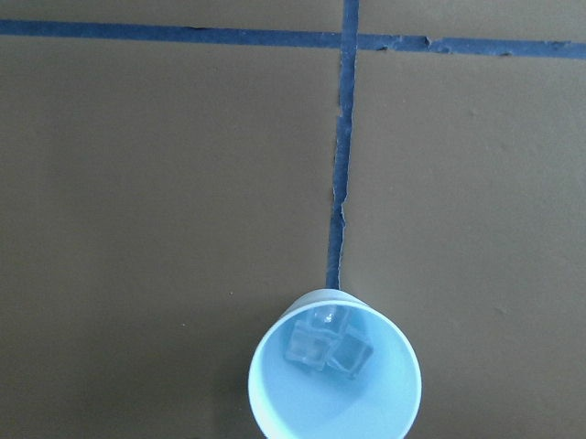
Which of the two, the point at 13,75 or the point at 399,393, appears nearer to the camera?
the point at 399,393

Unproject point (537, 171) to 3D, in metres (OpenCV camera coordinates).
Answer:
(0.151, -0.029, 0.263)

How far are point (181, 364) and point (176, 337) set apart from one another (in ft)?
0.06

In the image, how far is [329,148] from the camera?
0.877ft

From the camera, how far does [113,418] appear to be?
278 mm

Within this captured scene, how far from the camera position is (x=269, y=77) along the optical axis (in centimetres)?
26.7

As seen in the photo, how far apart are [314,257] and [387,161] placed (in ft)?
0.25

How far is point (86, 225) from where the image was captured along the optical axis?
10.80 inches

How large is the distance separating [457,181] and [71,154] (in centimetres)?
24.6

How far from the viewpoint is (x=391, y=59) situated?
264 millimetres

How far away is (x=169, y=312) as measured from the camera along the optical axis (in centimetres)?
27.4

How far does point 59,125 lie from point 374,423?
0.847 ft

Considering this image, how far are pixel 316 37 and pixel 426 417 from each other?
251 millimetres

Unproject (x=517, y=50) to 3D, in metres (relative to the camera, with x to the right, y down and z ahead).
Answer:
(0.138, -0.104, 0.261)

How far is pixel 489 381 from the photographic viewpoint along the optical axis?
268mm

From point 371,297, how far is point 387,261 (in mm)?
26

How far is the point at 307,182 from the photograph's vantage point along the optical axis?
10.57 inches

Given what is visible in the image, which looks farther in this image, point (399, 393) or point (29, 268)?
point (29, 268)

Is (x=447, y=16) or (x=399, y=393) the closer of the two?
(x=399, y=393)

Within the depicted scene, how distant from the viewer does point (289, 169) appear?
26.9 centimetres

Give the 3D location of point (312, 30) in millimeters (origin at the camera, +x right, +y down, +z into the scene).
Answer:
(12, -118, 265)
